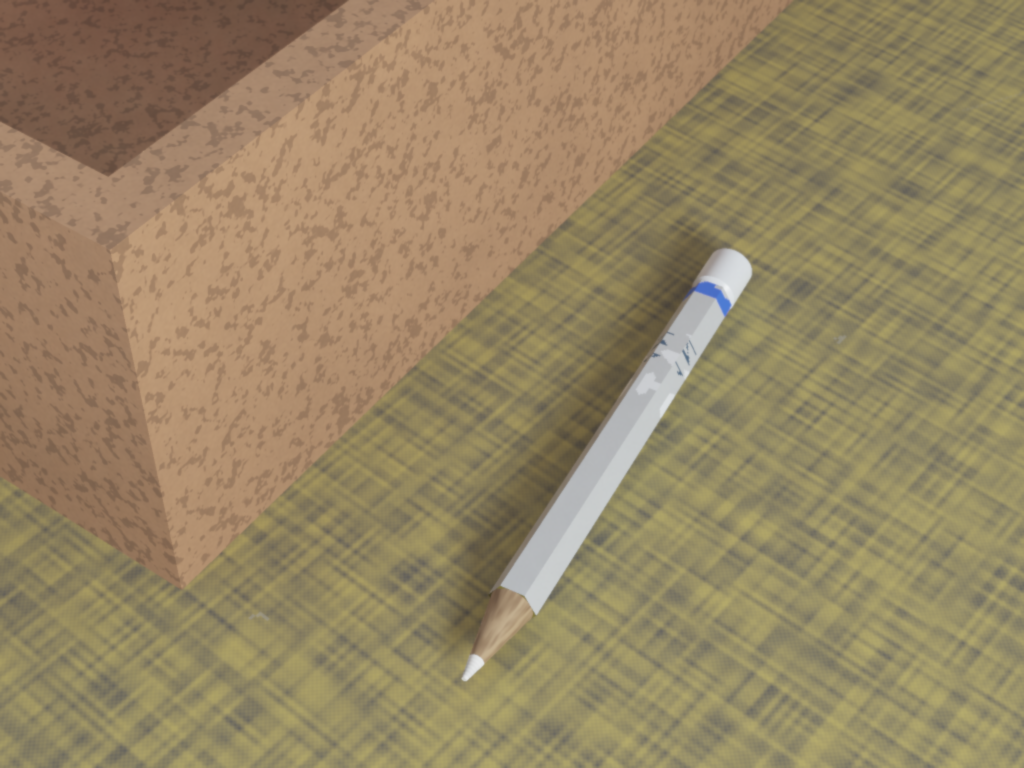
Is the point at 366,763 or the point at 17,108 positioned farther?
the point at 17,108

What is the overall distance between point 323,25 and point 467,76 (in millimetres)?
33

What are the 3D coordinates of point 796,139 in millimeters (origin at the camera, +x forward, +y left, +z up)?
(366, -61, 53)

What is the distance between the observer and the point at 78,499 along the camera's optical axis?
0.929ft

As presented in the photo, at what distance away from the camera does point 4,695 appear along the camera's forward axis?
26.6 cm

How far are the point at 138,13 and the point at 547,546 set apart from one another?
18.3 cm

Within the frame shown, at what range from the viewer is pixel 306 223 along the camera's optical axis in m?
0.27

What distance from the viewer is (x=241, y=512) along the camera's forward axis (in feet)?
0.94

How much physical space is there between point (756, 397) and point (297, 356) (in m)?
0.09

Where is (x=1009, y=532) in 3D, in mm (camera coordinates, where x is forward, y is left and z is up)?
(291, -85, -25)

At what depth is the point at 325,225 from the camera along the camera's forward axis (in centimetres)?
27.0

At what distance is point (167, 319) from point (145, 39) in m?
0.16

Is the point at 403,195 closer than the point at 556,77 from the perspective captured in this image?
Yes

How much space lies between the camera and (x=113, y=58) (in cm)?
37.8

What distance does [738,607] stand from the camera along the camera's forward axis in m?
0.28

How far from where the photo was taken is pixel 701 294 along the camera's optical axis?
32.0cm
